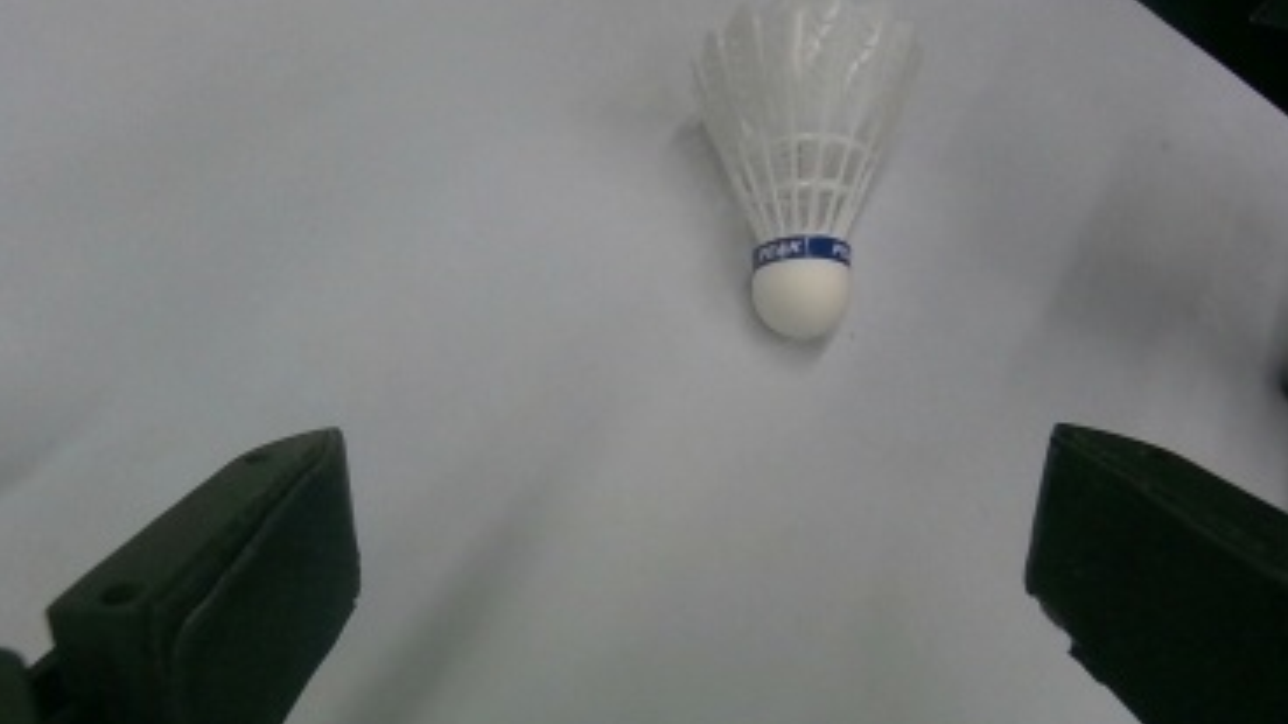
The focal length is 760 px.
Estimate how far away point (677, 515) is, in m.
0.178
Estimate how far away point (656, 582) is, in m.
0.170
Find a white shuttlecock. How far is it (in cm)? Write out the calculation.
Location: (803, 68)
Edges: (712, 136), (870, 180)
Apparent span = sqrt((870 - 712)^2 + (180 - 136)^2) = 164 px
True span ≈ 4.4 cm
Depth = focal length * true span / apparent span = 760 * 4.4 / 164 = 20.4 cm
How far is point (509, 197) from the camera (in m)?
0.203
